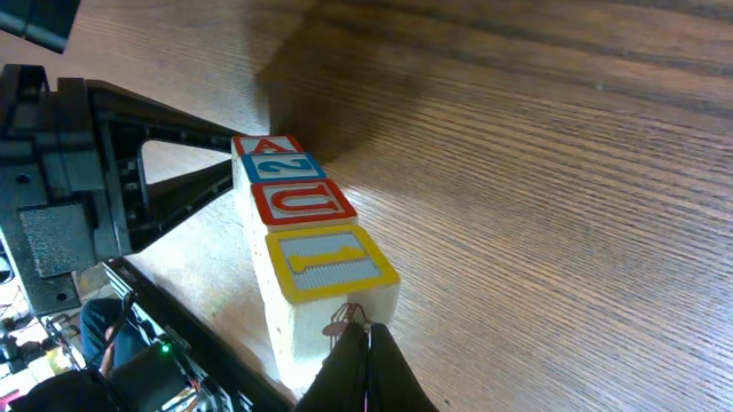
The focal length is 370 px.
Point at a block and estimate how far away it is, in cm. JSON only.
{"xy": [306, 204], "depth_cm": 12.5}
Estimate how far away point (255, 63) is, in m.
0.18
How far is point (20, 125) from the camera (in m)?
0.11
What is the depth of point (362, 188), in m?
0.17
